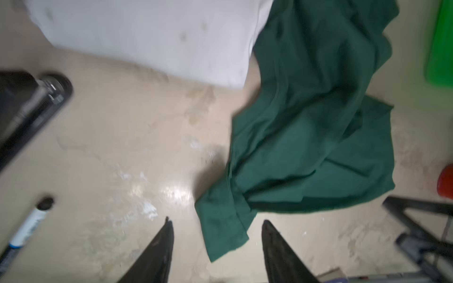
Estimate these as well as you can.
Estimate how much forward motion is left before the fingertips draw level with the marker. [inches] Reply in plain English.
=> The approach-axis offset between the TCP and the marker is 3.2 inches.
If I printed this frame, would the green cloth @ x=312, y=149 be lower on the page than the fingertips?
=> No.
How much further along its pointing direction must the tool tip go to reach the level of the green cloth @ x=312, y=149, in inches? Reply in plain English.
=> To be level with the green cloth, the gripper must still advance 6.9 inches.
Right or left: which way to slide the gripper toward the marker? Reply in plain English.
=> Relative to the gripper, the marker is on the left.
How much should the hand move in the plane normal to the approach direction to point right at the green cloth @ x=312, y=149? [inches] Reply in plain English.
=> In the tool frame, pointing the fingers straight at the green cloth @ x=312, y=149 calls for a shift of 6.7 inches right and 2.2 inches down.
